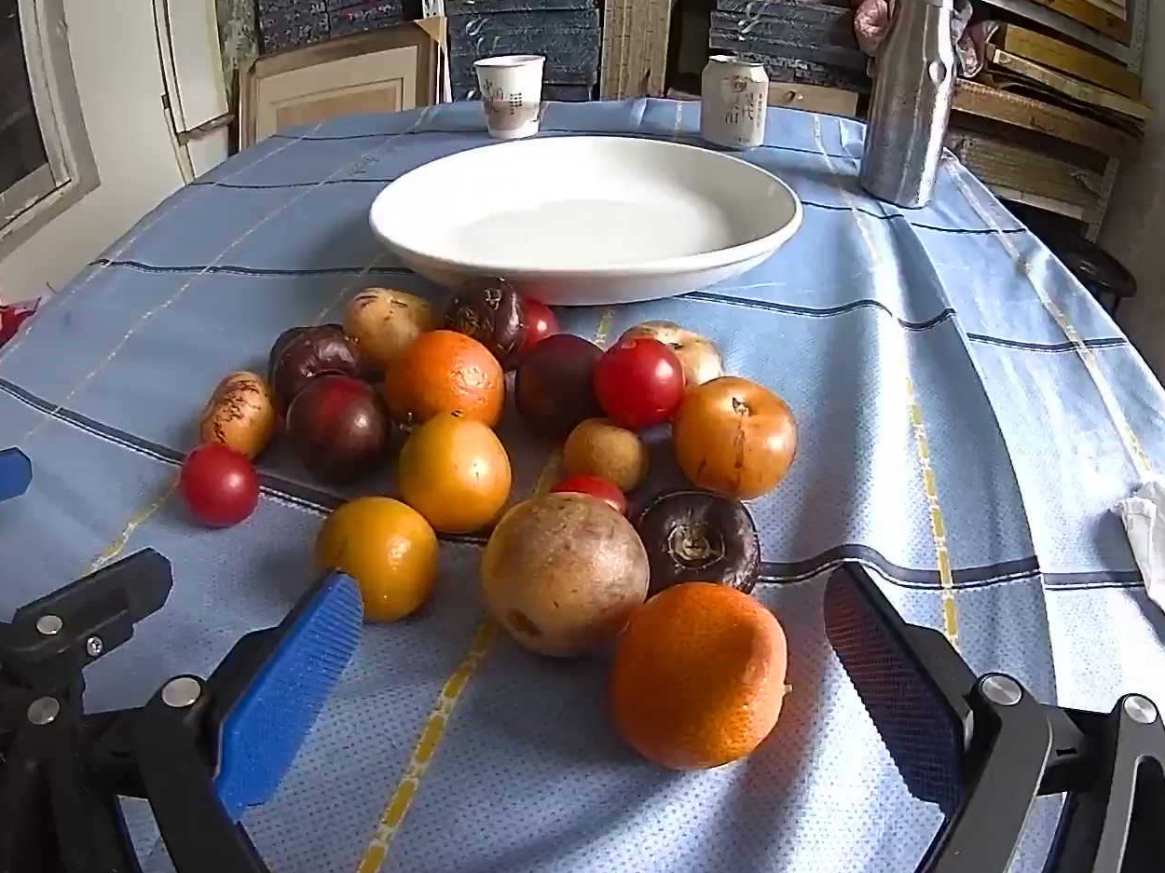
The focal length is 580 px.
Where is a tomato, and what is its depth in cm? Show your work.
Pixel: (637, 381)
Edges: (631, 339), (648, 427)
Size in pixels = √((648 - 631)² + (427 - 339)²) = 90 px
True size ≈ 3.0 cm
Depth = focal length · true size / size in pixels = 580 · 3.0 / 90 = 19.3 cm
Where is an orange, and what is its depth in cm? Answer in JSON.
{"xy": [698, 662], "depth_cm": 11.2}
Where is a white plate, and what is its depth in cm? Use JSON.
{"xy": [569, 217], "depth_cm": 36.3}
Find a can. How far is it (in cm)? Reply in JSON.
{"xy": [734, 87], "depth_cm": 46.5}
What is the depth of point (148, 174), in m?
1.059
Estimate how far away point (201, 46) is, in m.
1.066
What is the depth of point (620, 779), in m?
0.123
